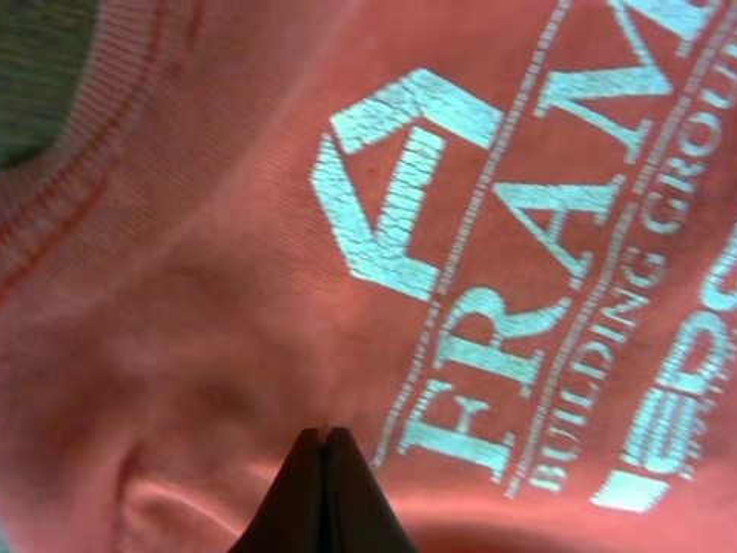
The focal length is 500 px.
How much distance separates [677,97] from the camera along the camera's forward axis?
0.097 m

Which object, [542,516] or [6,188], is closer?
[6,188]

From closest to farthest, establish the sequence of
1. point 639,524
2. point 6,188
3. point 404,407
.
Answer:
point 6,188 → point 404,407 → point 639,524

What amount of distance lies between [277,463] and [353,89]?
0.237 ft

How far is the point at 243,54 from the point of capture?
80mm

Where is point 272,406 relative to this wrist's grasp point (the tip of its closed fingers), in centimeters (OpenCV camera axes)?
(-1.0, -0.8, 0.2)

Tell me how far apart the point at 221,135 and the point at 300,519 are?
60mm

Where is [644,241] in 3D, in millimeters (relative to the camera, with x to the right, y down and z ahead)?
(55, -7, 105)

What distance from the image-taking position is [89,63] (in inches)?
3.05

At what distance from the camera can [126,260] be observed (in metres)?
0.085

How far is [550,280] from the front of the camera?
103 mm

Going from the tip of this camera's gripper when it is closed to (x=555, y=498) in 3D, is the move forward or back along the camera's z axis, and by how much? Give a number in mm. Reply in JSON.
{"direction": "forward", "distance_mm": 23}

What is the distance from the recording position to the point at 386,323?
0.323ft

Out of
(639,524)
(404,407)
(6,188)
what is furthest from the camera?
(639,524)

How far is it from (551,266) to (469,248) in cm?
1.8

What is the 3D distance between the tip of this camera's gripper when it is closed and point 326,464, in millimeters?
16

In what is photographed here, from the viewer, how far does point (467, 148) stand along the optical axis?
9.2 cm

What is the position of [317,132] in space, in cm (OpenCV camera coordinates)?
(-0.9, -2.5, 8.6)

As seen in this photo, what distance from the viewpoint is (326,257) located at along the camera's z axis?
0.092m

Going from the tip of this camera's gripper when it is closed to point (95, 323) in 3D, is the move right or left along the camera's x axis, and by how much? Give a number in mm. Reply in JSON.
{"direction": "left", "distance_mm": 41}

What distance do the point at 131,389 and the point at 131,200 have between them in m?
0.036

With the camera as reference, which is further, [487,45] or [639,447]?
[639,447]

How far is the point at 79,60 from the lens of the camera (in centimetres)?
7.7

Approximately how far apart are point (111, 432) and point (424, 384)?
6.2 cm

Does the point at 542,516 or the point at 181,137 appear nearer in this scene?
the point at 181,137

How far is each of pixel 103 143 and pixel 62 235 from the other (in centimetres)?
1.7

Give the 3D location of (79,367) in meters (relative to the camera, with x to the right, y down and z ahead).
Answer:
(-0.054, 0.017, 0.089)
